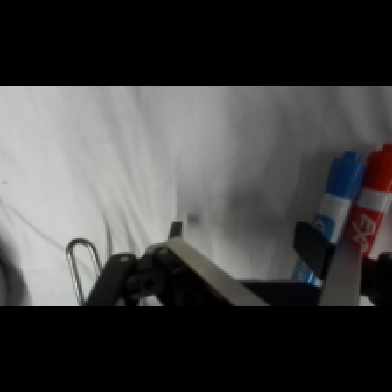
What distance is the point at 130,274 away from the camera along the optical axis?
96 mm

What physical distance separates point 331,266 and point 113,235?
17.0 centimetres

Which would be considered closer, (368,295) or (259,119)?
(368,295)

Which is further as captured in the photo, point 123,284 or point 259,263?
point 259,263

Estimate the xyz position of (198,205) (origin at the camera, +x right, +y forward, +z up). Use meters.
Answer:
(0.001, 0.168, -0.006)

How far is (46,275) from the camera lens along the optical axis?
22.5cm

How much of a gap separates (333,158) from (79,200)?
208 mm

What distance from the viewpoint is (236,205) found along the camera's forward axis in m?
0.16

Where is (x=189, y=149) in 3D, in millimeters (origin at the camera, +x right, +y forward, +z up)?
(-5, 161, 37)

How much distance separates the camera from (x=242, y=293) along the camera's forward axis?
7.4 cm

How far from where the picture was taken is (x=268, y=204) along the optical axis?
155 mm

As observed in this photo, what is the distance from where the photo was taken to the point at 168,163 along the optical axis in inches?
6.58

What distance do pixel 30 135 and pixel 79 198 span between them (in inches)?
2.88

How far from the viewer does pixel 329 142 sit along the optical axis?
138 millimetres

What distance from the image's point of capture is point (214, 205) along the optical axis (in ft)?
0.54

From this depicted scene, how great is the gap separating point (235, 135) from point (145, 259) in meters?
0.10
